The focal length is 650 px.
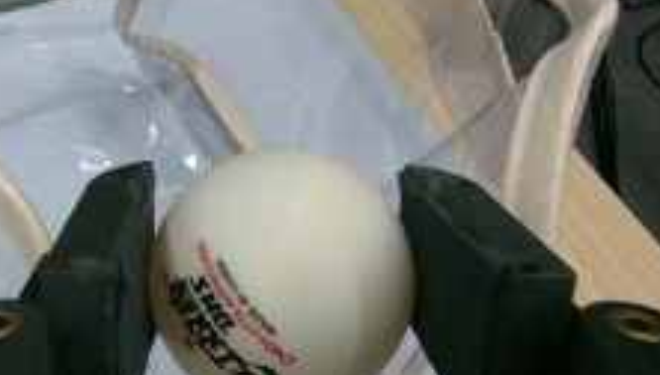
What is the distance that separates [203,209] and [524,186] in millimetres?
67

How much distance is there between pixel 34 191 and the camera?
0.977ft

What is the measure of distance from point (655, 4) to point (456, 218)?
172.0 centimetres

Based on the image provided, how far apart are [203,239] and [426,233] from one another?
3.1cm

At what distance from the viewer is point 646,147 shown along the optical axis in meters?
1.35

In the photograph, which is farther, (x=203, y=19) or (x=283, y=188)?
(x=203, y=19)

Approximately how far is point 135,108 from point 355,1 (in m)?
0.17

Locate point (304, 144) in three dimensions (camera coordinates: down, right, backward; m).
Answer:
(-0.023, -0.015, -0.354)

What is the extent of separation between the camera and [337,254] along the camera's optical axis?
0.284ft

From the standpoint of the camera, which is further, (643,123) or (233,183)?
(643,123)

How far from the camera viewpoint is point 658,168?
1334mm

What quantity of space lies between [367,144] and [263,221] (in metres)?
0.28

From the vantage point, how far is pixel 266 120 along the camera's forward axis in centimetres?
35.4

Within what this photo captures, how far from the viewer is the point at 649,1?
159.4 centimetres

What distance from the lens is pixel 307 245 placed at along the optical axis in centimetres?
8.5

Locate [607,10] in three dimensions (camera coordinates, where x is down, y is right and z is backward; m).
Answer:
(-0.034, 0.053, -0.134)

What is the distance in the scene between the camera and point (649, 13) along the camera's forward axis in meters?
1.57

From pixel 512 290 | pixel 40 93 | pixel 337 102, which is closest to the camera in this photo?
pixel 512 290

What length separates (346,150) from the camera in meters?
0.36

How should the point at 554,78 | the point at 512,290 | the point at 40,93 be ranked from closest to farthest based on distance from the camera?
the point at 512,290 → the point at 554,78 → the point at 40,93

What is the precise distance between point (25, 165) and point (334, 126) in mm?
167

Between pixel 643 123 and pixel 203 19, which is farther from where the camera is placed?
pixel 643 123

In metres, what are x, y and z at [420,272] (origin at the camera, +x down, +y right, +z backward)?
(0.012, 0.012, -0.095)
